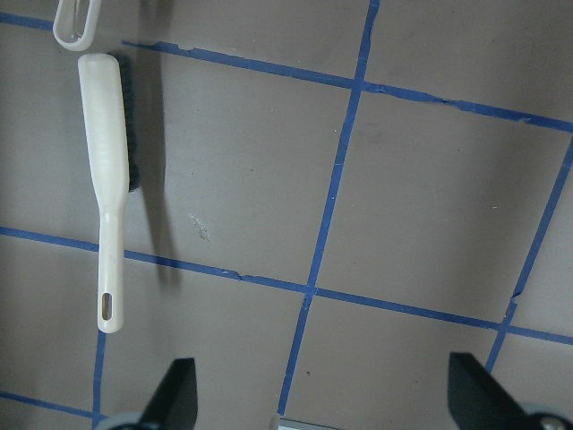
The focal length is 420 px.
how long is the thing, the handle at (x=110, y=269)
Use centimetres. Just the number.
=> 13.1
